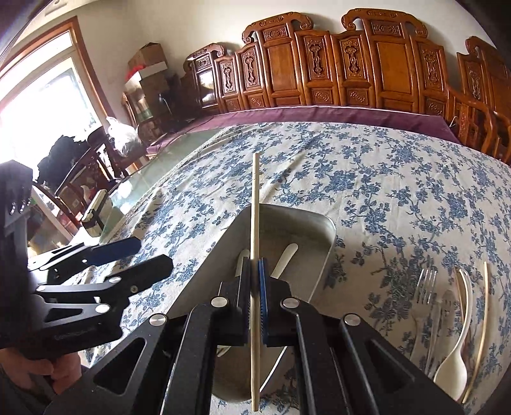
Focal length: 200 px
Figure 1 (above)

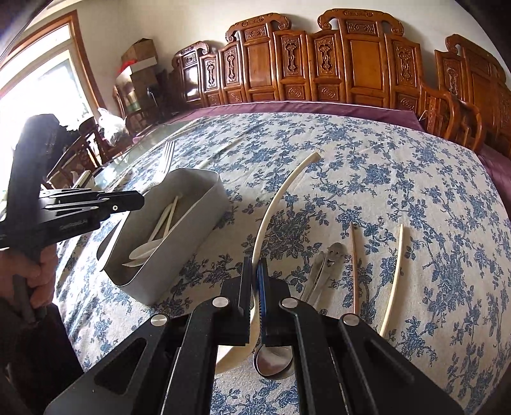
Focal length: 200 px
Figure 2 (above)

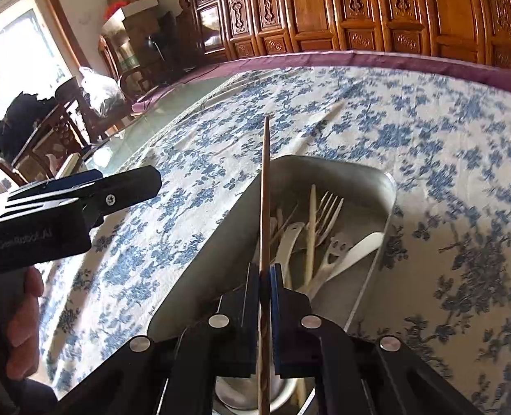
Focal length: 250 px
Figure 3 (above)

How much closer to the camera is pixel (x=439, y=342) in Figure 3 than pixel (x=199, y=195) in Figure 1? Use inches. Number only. 11.1
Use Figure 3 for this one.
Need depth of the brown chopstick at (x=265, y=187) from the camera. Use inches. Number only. 6.1
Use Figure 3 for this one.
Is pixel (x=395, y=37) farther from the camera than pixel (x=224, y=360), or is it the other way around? pixel (x=395, y=37)
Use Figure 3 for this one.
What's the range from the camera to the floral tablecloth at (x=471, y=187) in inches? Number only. 7.9
